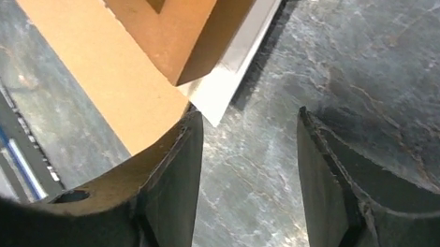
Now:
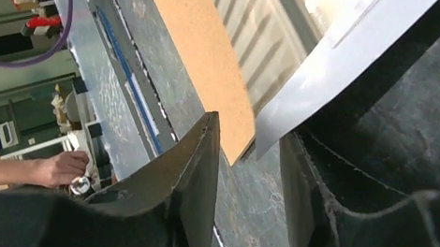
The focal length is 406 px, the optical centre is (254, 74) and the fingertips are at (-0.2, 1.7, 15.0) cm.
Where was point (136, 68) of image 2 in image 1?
[17, 135]
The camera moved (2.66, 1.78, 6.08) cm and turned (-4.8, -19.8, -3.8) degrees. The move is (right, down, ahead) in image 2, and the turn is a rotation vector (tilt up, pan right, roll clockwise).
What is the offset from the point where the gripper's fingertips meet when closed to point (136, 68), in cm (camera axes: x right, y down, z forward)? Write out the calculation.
In image 1: (17, 135)
Lens distortion: small
Corrected for the turn = (17, 135) rotated by (4.8, 19.8, 3.8) degrees = (178, 86)
Parallax in x = 178 - 136 = 42 px
Pixels from centre = 178 - 254 = -76 px
Depth = (focal length * move right - pixels from centre * move ahead) / parallax = (406 * 2.66 - (-76) * 6.08) / 42 = (1079.96 - (-462.08)) / 42 = 1542.04 / 42 = 36.7 cm
Right of the camera = (x - centre x) * depth / focal length = (136 - 254) * 36.7 / 406 = -10.7 cm
Down from the camera = (y - centre y) * depth / focal length = (68 - 74) * 36.7 / 406 = -0.5 cm
Offset = (right, down, depth) - fingertips = (-10.7, -0.5, 36.7) - (-0.2, 1.7, 15.0) = (-10.5, -2.2, 21.7) cm
Between the fingers? no
